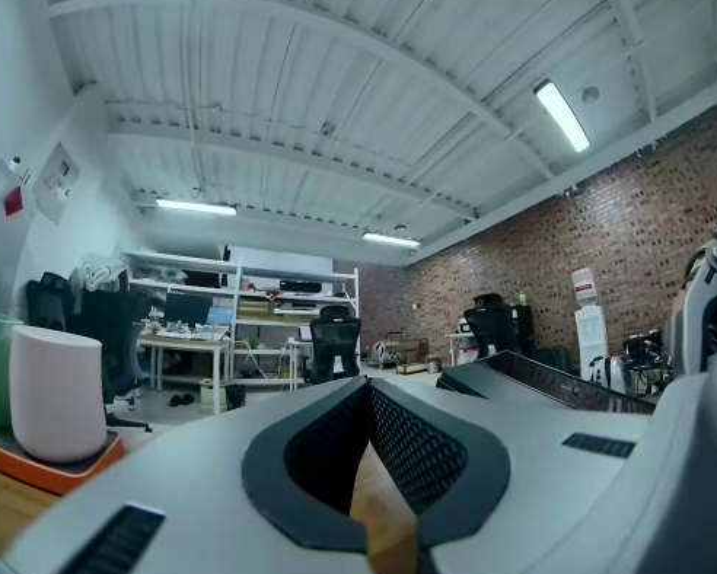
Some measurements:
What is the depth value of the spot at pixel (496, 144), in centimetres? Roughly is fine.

The depth is 204 cm.

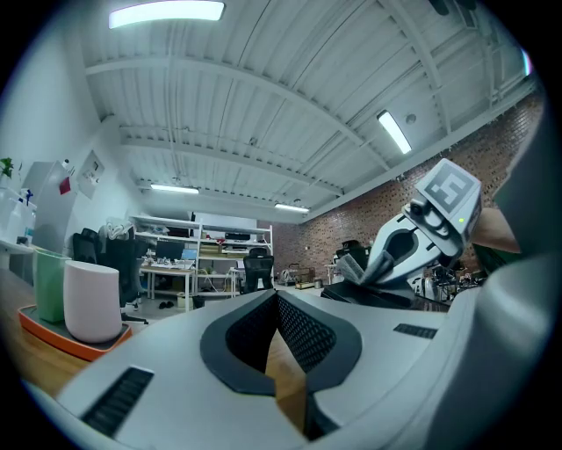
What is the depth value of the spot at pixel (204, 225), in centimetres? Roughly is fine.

The depth is 309 cm.

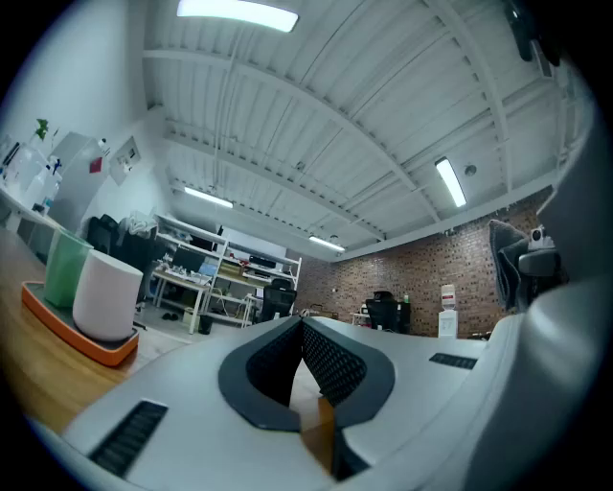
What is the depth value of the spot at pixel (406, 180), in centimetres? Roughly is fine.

The depth is 196 cm.

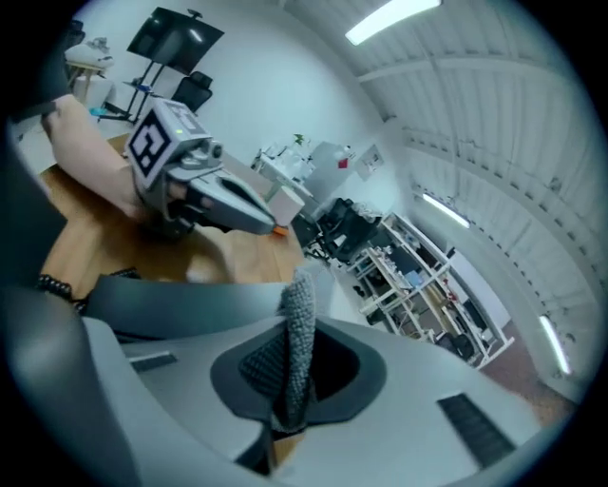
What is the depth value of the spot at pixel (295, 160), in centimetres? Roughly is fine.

The depth is 137 cm.

